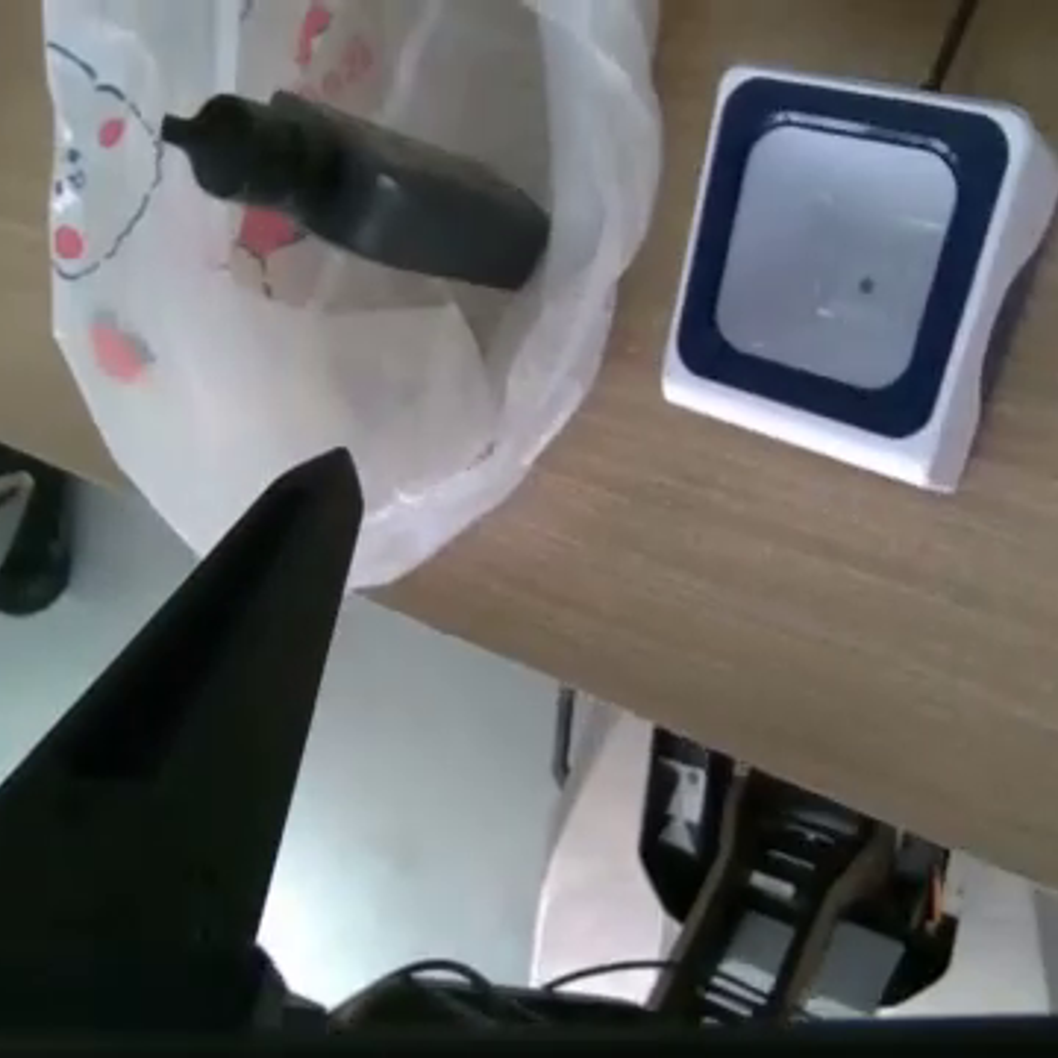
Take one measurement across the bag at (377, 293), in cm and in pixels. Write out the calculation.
Actual size: about 20.6 cm
Opposite edges: (54, 293), (612, 293)
Size in pixels = 612 - 54 = 558 px
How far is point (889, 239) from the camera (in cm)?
26.8
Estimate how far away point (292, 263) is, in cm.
45.0
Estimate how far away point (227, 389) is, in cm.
40.3
